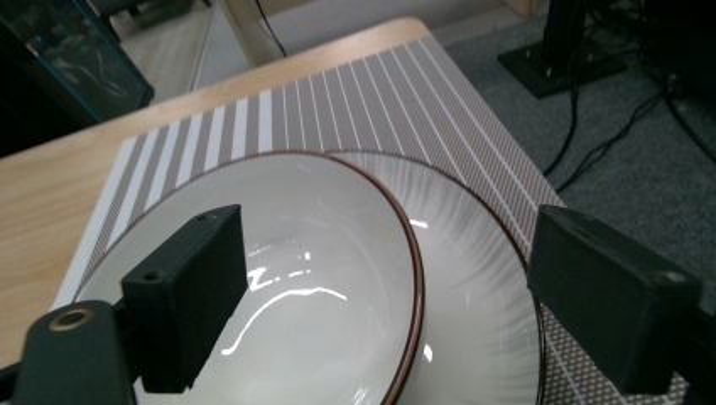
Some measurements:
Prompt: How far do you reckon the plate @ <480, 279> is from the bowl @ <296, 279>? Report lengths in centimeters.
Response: 9.1 centimeters

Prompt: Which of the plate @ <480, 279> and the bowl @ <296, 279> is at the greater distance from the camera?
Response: The farther one is the bowl.

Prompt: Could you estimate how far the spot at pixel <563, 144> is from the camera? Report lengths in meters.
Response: It's 1.046 meters away.

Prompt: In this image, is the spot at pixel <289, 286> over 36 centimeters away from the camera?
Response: No

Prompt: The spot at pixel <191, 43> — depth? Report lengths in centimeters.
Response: It's 231.9 centimeters away.

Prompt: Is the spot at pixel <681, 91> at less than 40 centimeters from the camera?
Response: No

